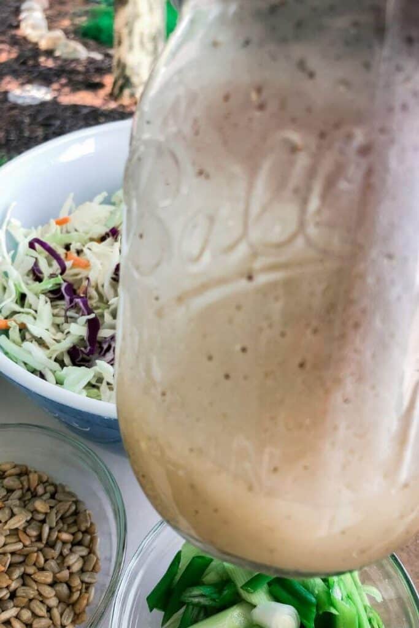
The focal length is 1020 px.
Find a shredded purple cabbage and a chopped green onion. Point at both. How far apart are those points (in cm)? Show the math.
Shredded purple cabbage: at (91, 323), depth ≈ 49.7 cm
Chopped green onion: at (163, 586), depth ≈ 39.5 cm
Offset in the image plane ≈ 10.9 cm
Depth offset = 49.7 - 39.5 = 10.2 cm
Straight-line distance = √(offset in the image plane² + depth offset²) = √(10.9² + 10.2²) = 14.9 cm
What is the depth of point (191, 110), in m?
0.239
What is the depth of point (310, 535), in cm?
24.8
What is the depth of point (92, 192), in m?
0.578
